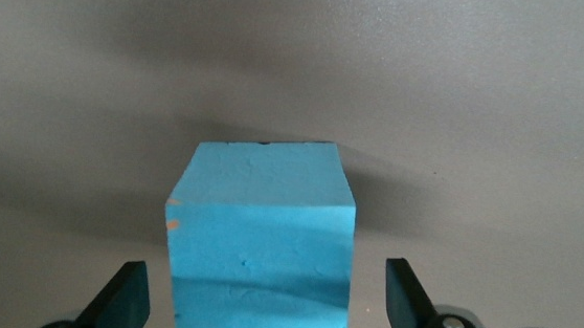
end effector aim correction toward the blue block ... 0 centimetres left and 3 centimetres up
